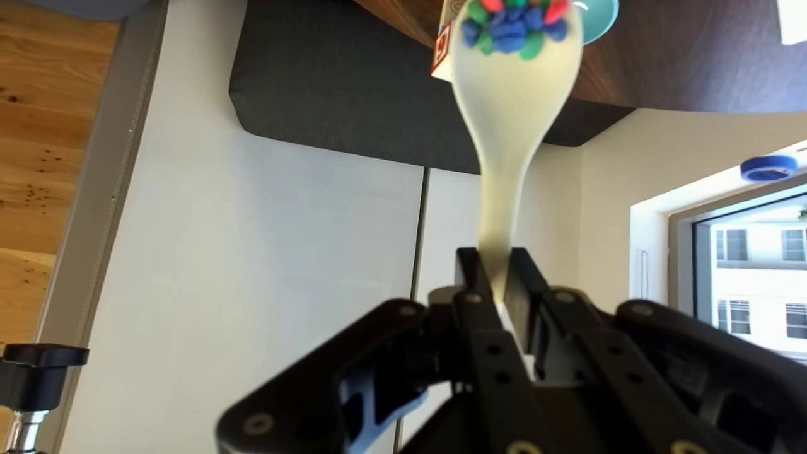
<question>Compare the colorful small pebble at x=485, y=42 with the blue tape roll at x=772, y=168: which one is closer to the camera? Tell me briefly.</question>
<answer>The colorful small pebble, it seems.</answer>
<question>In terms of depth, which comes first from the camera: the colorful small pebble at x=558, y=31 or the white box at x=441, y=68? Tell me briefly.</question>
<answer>The colorful small pebble, I think.</answer>
